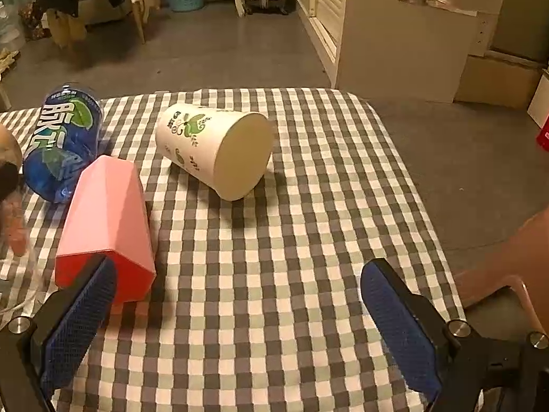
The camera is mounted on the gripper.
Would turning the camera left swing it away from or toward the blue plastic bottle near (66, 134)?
toward
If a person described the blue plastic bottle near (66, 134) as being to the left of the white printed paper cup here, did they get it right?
yes
